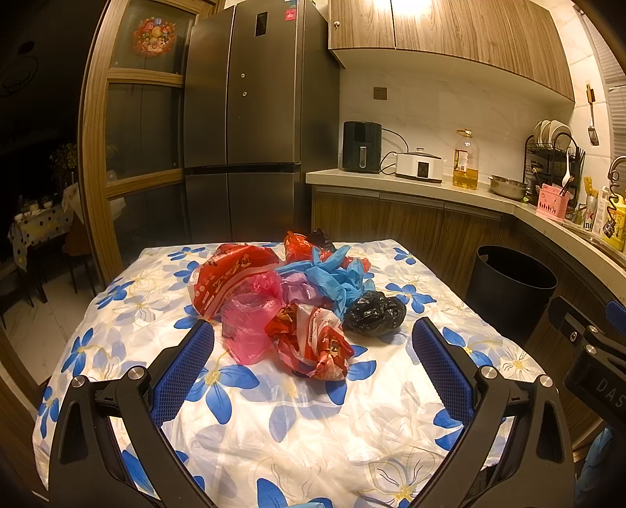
how far apart the worktop located at (297, 426) and the dark refrigerator located at (254, 129)
Use centimetres. Answer: about 107.1 centimetres
Let me know whether the dark refrigerator located at (254, 129) is farther from the camera than 200 centimetres. Answer: no
From the camera's point of view, is the crumpled black bag located at (374, 313) or the worktop located at (297, 426) farther away? Answer: the crumpled black bag
In this image, which is closer: the spot at (226, 159) or the pale purple bag located at (295, 291)? Answer: the pale purple bag located at (295, 291)
Does the spot at (202, 432) lie farther from the camera than the spot at (198, 308)? Answer: no
Which one is farther, camera-wise: the spot at (316, 201) or the spot at (441, 439)? Answer: the spot at (316, 201)
Depth to the spot at (263, 112), please. Use centimetres. Answer: about 89.9 centimetres
what depth is the spot at (212, 189) at
Use centimetres. Answer: about 114.9 centimetres
